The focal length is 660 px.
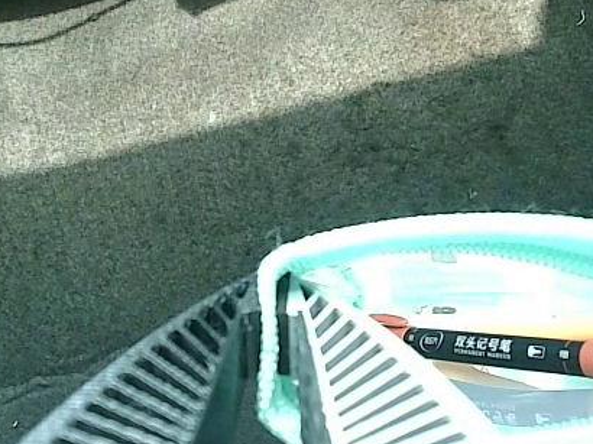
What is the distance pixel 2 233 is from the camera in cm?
27.7

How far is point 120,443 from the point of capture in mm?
90

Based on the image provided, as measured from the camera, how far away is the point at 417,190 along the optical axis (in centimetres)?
27.0

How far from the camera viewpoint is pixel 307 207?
0.894 ft

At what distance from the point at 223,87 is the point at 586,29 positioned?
0.148m

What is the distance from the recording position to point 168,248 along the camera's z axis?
276 mm

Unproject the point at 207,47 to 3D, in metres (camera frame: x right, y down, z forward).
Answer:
(-0.036, -0.072, 0.268)

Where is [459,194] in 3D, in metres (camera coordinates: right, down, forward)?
(0.067, -0.011, 0.270)

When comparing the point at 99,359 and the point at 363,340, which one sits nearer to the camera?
the point at 363,340

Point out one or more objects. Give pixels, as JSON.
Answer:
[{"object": "pouch", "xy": [504, 250]}, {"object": "black marker", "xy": [525, 353]}]

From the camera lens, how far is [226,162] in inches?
10.68

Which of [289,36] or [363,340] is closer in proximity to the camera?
[363,340]

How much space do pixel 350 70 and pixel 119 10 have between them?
0.097m

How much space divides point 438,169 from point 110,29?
0.145 metres

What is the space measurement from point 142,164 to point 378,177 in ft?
0.320

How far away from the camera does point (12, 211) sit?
276 mm

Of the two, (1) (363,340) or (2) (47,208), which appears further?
(2) (47,208)

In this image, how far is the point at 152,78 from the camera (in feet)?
0.890
